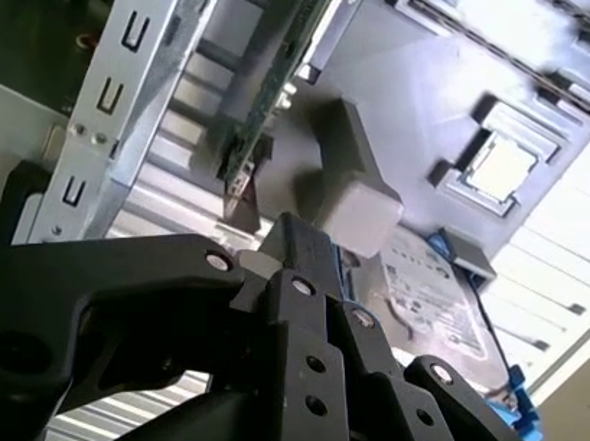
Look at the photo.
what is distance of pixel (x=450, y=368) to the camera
11.9 cm
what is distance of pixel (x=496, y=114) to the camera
34.9 cm
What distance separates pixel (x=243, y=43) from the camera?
34.2 cm
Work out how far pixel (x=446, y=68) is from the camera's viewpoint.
34.4 cm
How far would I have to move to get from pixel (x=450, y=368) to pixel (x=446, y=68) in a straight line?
26.1 cm
